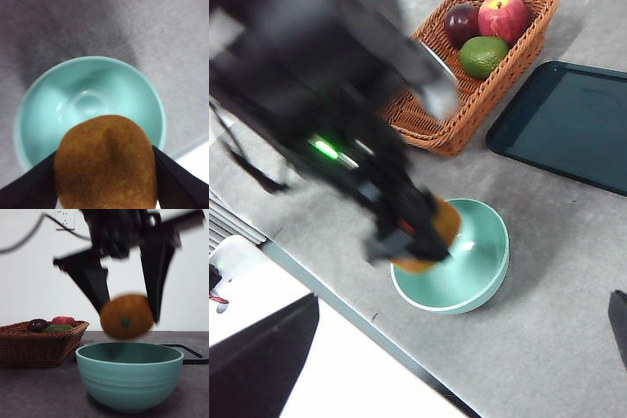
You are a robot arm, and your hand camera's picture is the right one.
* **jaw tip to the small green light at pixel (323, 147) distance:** 6.2 in
